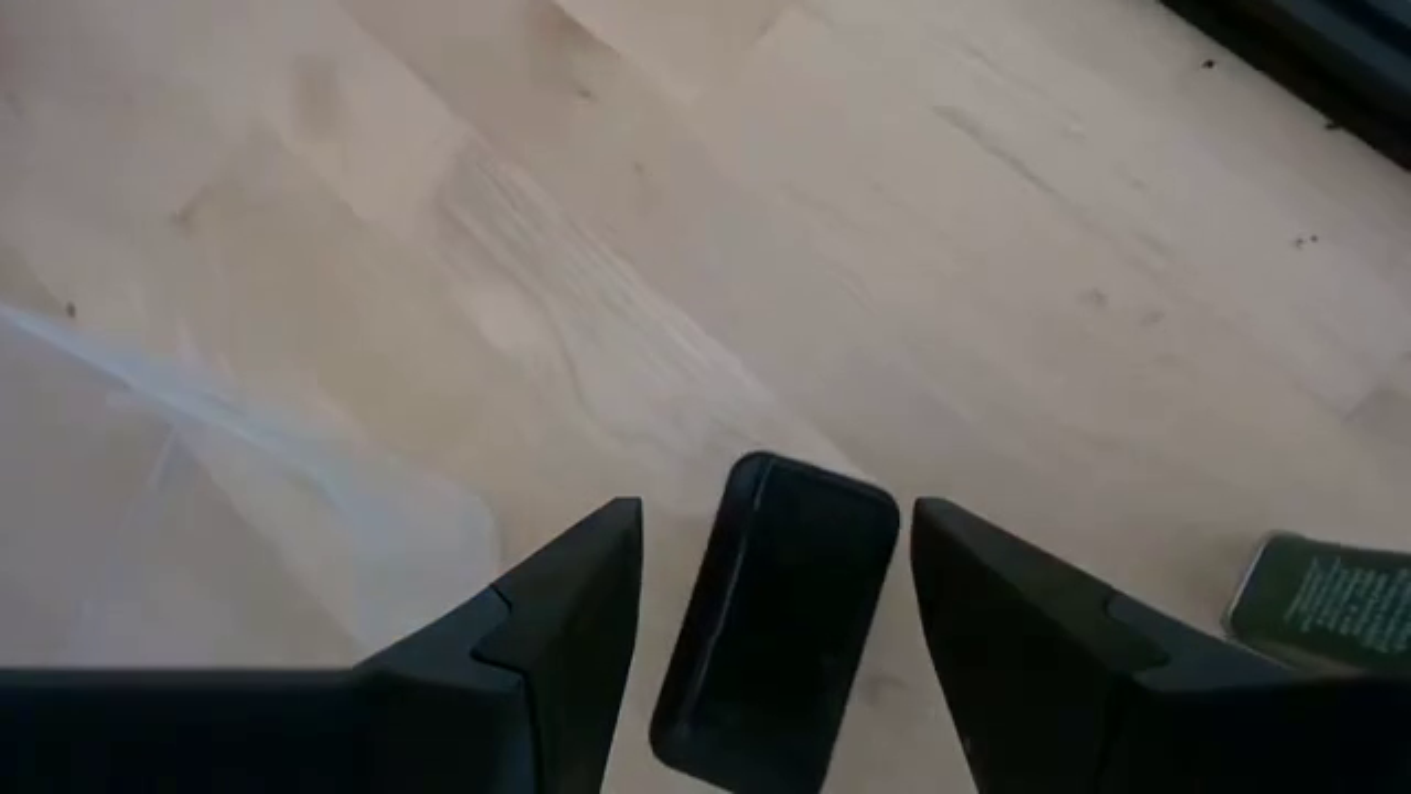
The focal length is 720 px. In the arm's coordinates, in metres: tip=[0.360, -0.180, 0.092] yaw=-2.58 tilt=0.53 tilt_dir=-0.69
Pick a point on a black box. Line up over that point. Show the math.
Black box: pixel (770, 618)
Where the gripper would land: (807, 509)
Gap right in the picture ≈ -0.003 m
Gap up in the picture ≈ -0.017 m
Picture right, in the arm's axes = (cos(yaw), sin(yaw)) = (cos(-2.58), sin(-2.58)) = (-0.846, -0.533)
Picture up, in the arm's axes = (-sin(yaw), cos(yaw)) = (0.533, -0.846)
Move = gap right × picture right + gap up × picture up = -0.003 × (-0.846, -0.533) + (-0.017) × (0.533, -0.846) = (-0.007, 0.016) m
Goal = tip + move = (0.360, -0.180) + (-0.007, 0.016) = (0.353, -0.164) m
Distance to move = √((-0.007)² + 0.016²) = 0.017 m
Already lined up (within 0.02 m)? 0.017 < 0.02, so yes
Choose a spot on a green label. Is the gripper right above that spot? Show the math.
Green label: pixel (1323, 596)
Where the gripper would land: (807, 509)
Gap right in the picture ≈ 0.113 m
Gap up in the picture ≈ -0.018 m
Picture right, in the arm's axes = (cos(yaw), sin(yaw)) = (cos(-2.58), sin(-2.58)) = (-0.846, -0.533)
Picture up, in the arm's axes = (-sin(yaw), cos(yaw)) = (0.533, -0.846)
Move = gap right × picture right + gap up × picture up = 0.113 × (-0.846, -0.533) + (-0.018) × (0.533, -0.846) = (-0.105, -0.045) m
Goal = tip + move = (0.360, -0.180) + (-0.105, -0.045) = (0.255, -0.225) m
Distance to move = √((-0.105)² + (-0.045)²) = 0.114 m
Lined up (within 0.02 m)? 0.114 ≥ 0.02, so no
